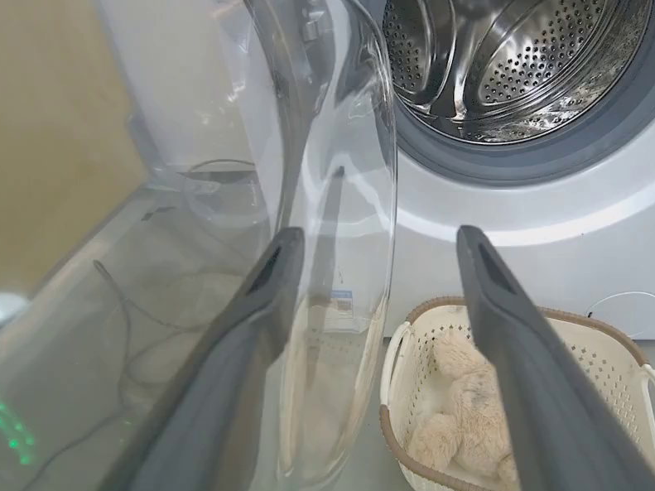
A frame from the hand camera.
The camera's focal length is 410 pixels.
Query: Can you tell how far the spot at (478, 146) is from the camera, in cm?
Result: 46.6
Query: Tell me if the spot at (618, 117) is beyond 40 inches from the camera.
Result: Nope
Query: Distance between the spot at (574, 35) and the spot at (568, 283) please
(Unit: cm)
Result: 43.9
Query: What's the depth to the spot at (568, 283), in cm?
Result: 52.2
